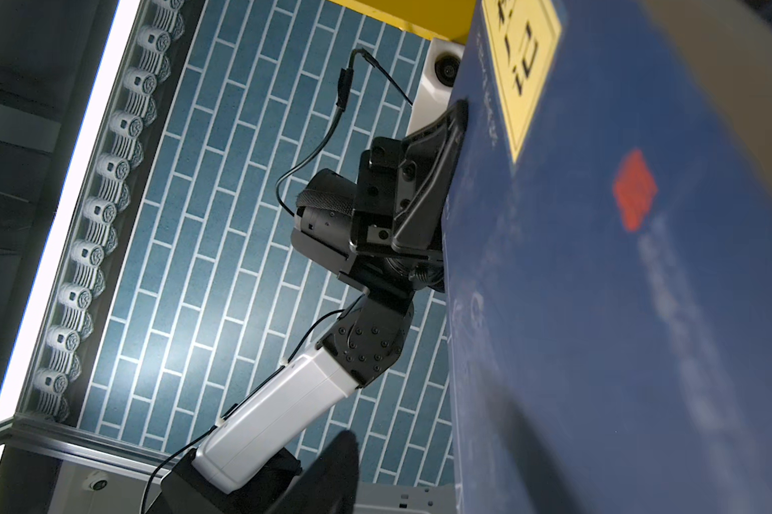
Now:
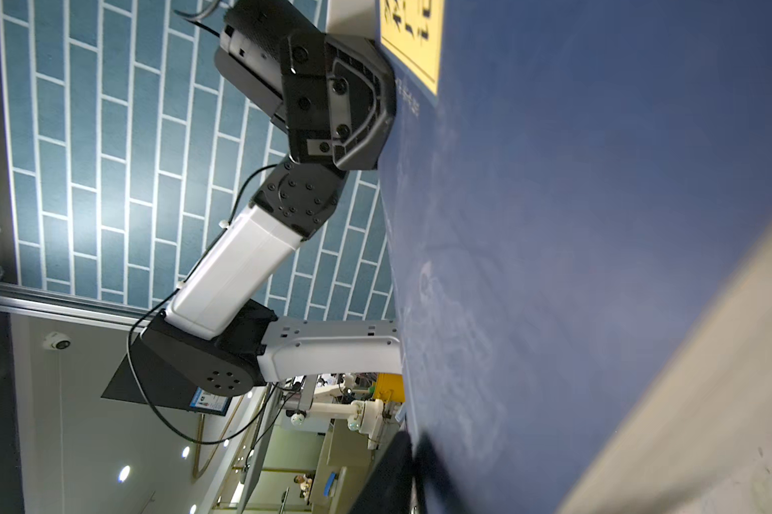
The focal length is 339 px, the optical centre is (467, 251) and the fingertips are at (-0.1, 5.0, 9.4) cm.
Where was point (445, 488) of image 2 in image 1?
out of view
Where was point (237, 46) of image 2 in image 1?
[306, 223]
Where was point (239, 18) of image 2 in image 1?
[309, 196]
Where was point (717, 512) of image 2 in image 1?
out of view
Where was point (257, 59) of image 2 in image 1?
[323, 226]
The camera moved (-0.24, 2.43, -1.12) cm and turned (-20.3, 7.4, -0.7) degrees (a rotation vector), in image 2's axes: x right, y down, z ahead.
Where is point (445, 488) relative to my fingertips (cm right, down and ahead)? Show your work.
Match in image 1: out of view, so can't triangulate
Estimated depth ≈ 7.7 cm
Right of the camera ≈ -0.5 cm
Down from the camera ≈ 5.0 cm
Offset = (right, down, depth) − fingertips = (-0.5, 5.0, 7.7) − (-0.1, 5.0, 9.4) = (-0.4, 0.0, -1.7) cm
Between the fingers? yes
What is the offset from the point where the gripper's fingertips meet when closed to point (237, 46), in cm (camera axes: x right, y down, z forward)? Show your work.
Match in image 1: (306, 223)
Lens distortion: small, but non-square pixels can throw off triangulation
Estimated depth ≈ 22.4 cm
Right of the camera ≈ -15.3 cm
Down from the camera ≈ -12.7 cm
Offset = (right, down, depth) − fingertips = (-15.3, -12.7, 22.4) − (-0.1, 5.0, 9.4) = (-15.2, -17.7, 13.0) cm
Between the fingers? no
